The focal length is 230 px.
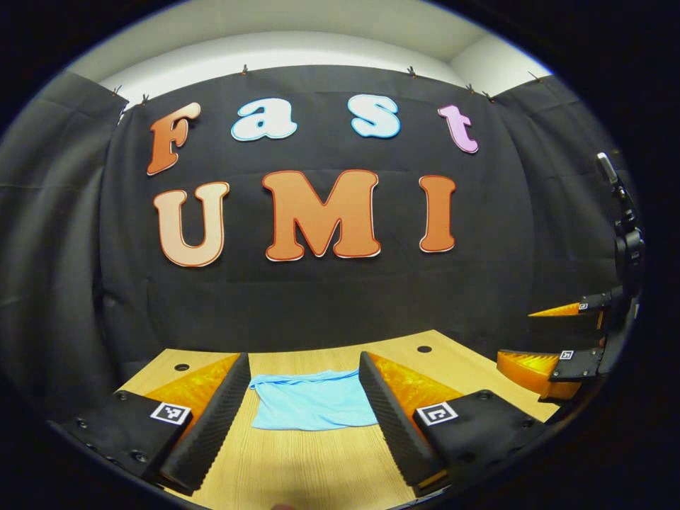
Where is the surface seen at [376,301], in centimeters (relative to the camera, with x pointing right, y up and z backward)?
(13.6, -19.0, -80.6)

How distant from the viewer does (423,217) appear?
0.792 metres

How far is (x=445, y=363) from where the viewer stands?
0.590 meters

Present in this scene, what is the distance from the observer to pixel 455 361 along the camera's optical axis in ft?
1.935

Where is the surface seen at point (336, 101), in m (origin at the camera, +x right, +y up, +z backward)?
(0.014, 0.659, -0.676)

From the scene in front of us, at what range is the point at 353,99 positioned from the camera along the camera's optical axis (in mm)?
683

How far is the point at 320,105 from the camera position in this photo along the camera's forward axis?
2.203 ft

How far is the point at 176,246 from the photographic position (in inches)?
24.61

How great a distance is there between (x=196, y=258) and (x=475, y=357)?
1016 mm

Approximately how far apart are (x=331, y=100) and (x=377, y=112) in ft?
0.597

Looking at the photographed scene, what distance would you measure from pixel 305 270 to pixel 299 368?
1.201 feet

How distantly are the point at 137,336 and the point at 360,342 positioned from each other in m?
0.938

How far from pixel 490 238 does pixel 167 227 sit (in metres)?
1.323

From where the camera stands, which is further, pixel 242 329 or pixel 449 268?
pixel 449 268

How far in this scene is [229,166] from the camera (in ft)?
2.102

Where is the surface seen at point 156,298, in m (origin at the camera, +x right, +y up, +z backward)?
(-0.664, -0.182, -0.613)

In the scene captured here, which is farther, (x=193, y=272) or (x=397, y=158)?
(x=397, y=158)

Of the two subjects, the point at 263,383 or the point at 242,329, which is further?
the point at 242,329

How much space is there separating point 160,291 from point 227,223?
0.388 metres

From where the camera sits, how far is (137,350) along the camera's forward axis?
0.596 metres

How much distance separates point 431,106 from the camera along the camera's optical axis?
2.463ft
